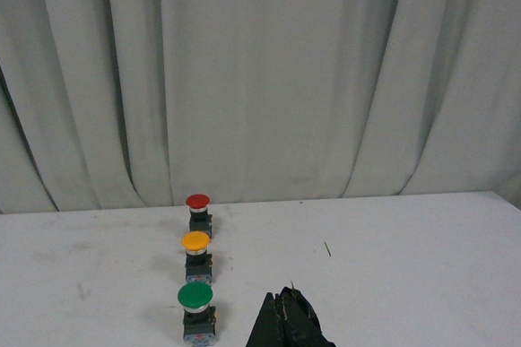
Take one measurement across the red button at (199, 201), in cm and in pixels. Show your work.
Physical size ≈ 3.8 cm
Endpoints: (186, 201), (209, 201)
Size in the image = 209 − 186 = 23 px
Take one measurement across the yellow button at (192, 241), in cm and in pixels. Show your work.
Physical size ≈ 3.6 cm
Endpoints: (182, 241), (209, 241)
Size in the image = 209 − 182 = 27 px
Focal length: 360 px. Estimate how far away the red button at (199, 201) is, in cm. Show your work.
Distance = focal length × physical size ÷ size in the image = 360 × 3.8 ÷ 23 = 59.5 cm
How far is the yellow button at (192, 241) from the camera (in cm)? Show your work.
Distance = focal length × physical size ÷ size in the image = 360 × 3.6 ÷ 27 = 48.0 cm
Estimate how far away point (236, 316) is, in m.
0.46
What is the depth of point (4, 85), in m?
0.56
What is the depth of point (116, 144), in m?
0.60
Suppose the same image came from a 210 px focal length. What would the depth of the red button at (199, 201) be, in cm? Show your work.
Distance = focal length × physical size ÷ size in the image = 210 × 3.8 ÷ 23 = 34.7 cm
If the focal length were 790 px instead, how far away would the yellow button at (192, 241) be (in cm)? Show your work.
Distance = focal length × physical size ÷ size in the image = 790 × 3.6 ÷ 27 = 105.3 cm
